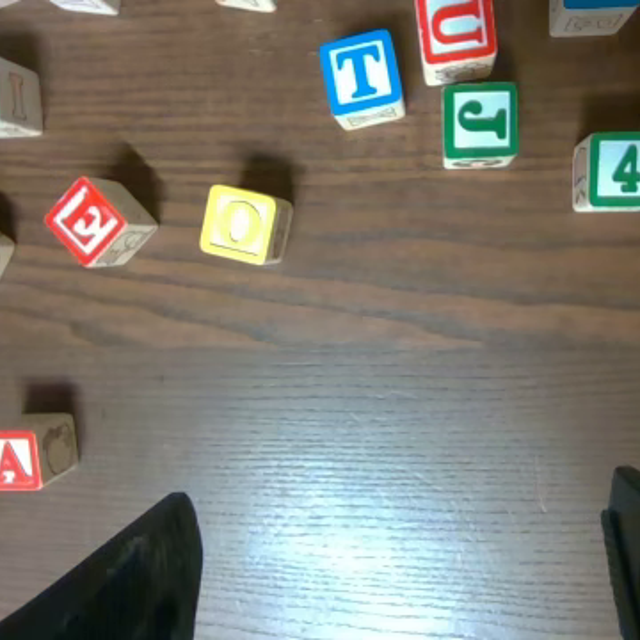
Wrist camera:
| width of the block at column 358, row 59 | 3.0 cm |
